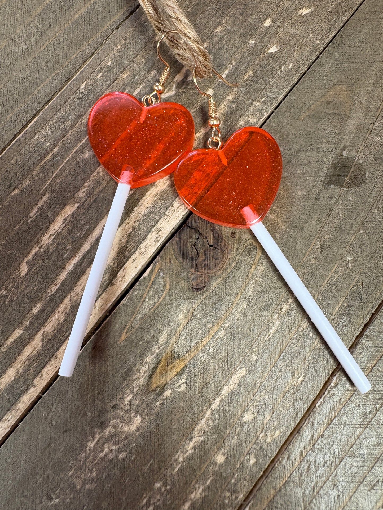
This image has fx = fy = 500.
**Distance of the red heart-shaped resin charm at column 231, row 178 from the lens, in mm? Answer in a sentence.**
The distance from the camera to the red heart-shaped resin charm at column 231, row 178 is 108 mm.

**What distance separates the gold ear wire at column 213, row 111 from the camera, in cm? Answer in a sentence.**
The distance from the camera to the gold ear wire at column 213, row 111 is 10.9 cm.

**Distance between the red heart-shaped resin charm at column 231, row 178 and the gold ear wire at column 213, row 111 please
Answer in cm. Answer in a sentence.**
The straight-line distance between the red heart-shaped resin charm at column 231, row 178 and the gold ear wire at column 213, row 111 is 1.5 cm.

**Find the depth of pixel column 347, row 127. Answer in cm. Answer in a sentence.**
From the viewpoint of this photo, pixel column 347, row 127 is 11.5 cm away.

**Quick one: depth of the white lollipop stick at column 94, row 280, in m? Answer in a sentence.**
The white lollipop stick at column 94, row 280 is at a depth of 0.102 m.

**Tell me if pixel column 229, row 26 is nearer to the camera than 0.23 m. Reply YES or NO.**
YES

